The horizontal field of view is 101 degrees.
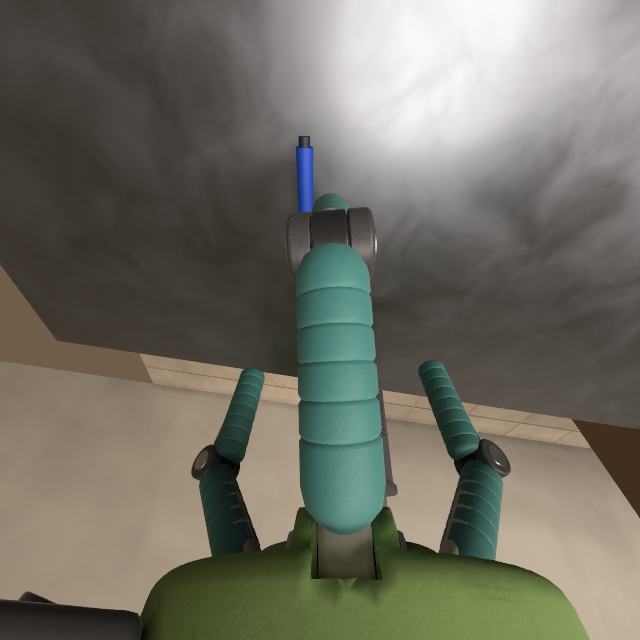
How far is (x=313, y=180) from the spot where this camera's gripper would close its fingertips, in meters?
0.129

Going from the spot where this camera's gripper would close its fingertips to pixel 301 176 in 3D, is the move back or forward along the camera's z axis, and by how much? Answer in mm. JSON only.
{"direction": "forward", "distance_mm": 54}

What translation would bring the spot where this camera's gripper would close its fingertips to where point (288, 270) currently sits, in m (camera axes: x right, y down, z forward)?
(-0.039, -0.053, 0.118)

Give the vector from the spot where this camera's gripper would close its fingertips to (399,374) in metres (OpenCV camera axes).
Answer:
(0.093, 0.064, 0.205)

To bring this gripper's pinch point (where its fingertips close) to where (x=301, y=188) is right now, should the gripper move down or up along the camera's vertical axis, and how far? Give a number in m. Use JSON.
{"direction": "up", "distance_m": 0.101}

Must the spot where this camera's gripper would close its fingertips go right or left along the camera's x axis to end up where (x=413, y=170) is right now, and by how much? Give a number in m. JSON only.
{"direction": "right", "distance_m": 0.058}

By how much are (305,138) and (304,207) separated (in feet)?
0.142

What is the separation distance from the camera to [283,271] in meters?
0.251

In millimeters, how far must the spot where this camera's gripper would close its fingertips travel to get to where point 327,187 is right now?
126

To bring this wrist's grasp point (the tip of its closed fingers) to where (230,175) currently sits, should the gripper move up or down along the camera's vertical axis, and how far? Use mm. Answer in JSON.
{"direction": "up", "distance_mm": 116}

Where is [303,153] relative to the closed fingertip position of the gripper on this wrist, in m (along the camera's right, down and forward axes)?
(-0.020, -0.118, 0.044)

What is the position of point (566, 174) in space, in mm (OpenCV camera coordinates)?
(172, -101, 183)

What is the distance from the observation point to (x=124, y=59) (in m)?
0.162

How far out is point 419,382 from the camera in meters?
0.345

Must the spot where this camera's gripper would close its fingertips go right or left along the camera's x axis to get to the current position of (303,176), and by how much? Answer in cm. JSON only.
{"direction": "left", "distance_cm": 2.0}

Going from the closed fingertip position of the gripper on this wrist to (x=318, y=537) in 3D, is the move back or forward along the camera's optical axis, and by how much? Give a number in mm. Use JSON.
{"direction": "back", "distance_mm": 92}

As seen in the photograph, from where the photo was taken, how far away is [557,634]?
3.3 cm

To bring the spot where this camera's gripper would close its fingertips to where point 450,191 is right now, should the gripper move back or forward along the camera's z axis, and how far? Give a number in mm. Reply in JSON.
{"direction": "forward", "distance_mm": 63}
